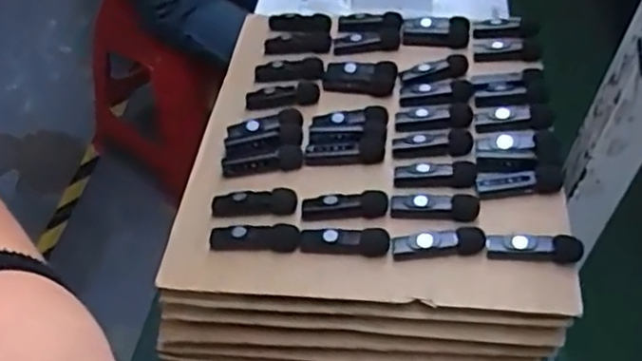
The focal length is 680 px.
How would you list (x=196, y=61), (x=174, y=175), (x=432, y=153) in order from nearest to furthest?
(x=432, y=153), (x=196, y=61), (x=174, y=175)

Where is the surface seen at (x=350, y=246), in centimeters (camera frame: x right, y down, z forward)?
(2.1, 4.7, 48.5)

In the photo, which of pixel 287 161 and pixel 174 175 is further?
pixel 174 175

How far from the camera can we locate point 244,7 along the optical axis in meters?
1.378

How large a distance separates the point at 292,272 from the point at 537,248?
6.76 inches

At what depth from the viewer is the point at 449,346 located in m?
0.496

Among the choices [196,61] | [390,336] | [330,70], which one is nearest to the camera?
[390,336]

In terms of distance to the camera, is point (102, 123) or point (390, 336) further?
point (102, 123)

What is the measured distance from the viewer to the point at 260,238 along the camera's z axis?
1.637ft

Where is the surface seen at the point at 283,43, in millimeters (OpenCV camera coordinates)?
(-37, -135, 666)

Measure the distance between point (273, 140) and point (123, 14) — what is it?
3.378 ft

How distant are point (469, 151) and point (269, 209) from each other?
0.550 feet

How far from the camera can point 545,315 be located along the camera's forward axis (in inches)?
17.86

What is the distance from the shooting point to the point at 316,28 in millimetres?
672

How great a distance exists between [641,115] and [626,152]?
1.50 inches

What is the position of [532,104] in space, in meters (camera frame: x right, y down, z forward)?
(0.176, -0.063, 0.563)

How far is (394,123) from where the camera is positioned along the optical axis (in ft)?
1.879

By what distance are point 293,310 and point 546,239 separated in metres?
0.183

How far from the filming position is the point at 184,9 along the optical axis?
1372 mm

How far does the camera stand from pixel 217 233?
504 mm

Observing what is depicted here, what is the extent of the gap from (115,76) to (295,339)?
1464mm

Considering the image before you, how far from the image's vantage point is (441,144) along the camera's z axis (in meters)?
0.548
